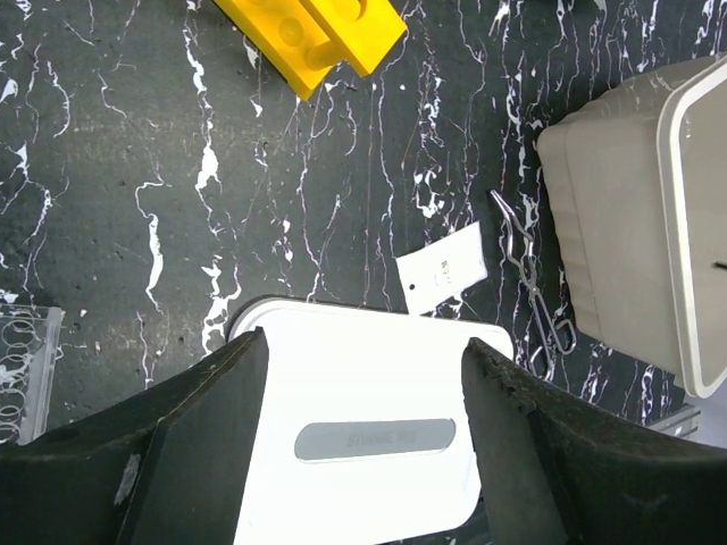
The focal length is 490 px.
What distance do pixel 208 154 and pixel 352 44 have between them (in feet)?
0.398

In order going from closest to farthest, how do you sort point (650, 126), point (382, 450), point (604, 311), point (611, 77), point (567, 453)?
point (567, 453) → point (650, 126) → point (382, 450) → point (604, 311) → point (611, 77)

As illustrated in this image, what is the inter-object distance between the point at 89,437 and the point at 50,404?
0.288 metres

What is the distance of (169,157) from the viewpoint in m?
0.312

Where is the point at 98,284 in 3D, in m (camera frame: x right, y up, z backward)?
(-0.164, -0.007, -0.303)

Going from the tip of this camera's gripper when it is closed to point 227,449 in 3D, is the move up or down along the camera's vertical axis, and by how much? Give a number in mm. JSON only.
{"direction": "down", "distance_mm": 20}

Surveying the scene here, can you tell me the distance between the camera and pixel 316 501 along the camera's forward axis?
0.399 m

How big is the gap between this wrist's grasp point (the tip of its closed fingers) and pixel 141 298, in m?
0.220

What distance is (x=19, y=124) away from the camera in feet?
0.881

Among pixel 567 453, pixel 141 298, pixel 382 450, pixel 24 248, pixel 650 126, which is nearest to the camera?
pixel 567 453

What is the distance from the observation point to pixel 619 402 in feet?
2.155

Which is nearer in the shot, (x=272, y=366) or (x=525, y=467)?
(x=525, y=467)

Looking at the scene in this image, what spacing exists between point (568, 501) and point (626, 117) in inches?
15.44

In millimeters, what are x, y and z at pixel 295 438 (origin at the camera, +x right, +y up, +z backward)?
(-53, -130, -381)

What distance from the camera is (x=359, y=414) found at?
40.9 centimetres

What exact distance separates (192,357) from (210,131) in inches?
6.05

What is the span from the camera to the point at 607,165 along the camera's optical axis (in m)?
0.410

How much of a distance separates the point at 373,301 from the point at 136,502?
0.349 meters

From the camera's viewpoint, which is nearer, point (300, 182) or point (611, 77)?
point (300, 182)

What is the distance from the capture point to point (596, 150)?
0.413m

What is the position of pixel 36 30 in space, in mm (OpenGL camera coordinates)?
(-177, 131, -266)

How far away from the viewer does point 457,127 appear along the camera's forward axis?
42.9 centimetres

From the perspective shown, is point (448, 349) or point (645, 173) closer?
point (645, 173)

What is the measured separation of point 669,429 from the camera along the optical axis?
74.2 cm

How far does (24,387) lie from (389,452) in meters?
0.280

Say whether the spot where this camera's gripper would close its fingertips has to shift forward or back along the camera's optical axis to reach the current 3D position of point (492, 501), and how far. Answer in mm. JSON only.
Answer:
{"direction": "back", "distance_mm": 41}

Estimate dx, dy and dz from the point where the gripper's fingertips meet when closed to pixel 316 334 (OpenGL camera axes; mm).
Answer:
(-36, -29, -231)
